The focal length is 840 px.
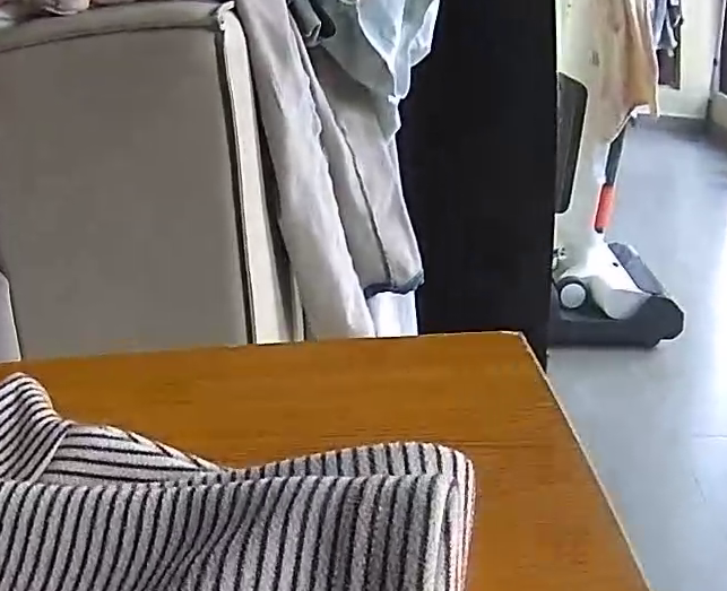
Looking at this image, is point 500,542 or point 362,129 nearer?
point 500,542

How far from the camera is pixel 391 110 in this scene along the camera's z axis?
99.1 cm

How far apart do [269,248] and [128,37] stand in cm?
22.8

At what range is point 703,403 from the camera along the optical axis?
54.79 inches

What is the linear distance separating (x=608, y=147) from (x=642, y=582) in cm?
139.8

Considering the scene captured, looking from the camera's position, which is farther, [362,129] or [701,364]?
[701,364]

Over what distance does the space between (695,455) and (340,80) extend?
78.9 cm

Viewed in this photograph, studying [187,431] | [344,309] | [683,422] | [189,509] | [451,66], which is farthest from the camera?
[683,422]

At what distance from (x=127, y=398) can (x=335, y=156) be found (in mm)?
632

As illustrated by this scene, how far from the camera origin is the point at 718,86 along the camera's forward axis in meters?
3.520

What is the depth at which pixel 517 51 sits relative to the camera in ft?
3.782

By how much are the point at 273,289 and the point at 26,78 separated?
286 mm

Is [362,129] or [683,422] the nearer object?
[362,129]

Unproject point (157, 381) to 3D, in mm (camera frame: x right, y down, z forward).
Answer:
(-79, 33, 318)

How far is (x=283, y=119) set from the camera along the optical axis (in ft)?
2.460

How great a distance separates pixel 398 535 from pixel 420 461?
0.024 m

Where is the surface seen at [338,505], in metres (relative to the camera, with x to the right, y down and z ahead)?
(-0.004, 0.038, 0.150)

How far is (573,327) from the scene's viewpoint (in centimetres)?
152.1

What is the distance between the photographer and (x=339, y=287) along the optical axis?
872 millimetres

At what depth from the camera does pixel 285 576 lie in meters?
0.139

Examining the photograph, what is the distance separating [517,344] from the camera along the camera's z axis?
341 millimetres

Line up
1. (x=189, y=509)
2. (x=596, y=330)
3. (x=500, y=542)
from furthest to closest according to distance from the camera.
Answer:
(x=596, y=330), (x=500, y=542), (x=189, y=509)

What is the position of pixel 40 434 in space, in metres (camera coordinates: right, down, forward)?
(-0.078, 0.033, 0.193)
